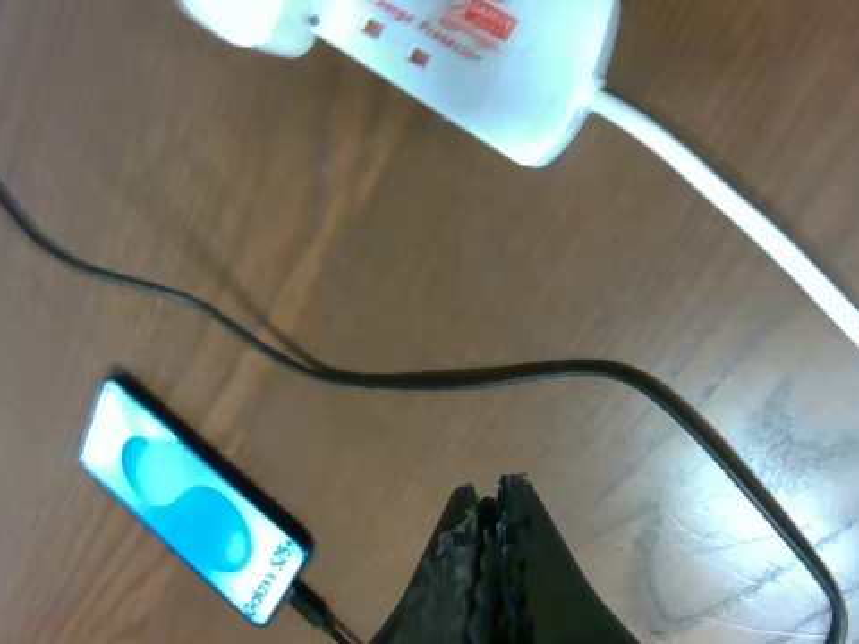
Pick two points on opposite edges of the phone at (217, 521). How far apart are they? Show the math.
True size ≈ 15.2 cm
Endpoints: (93, 410), (289, 585)
Apparent size = √((289 − 93)² + (585 − 410)²) = 263 px
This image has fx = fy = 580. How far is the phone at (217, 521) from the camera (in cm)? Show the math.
Depth = focal length × true size ÷ apparent size = 580 × 15.2 ÷ 263 = 33.5 cm
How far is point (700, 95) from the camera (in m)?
0.199
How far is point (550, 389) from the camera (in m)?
0.242
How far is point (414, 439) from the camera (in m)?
0.271
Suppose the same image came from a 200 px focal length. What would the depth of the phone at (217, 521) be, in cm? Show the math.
Depth = focal length × true size ÷ apparent size = 200 × 15.2 ÷ 263 = 11.6 cm
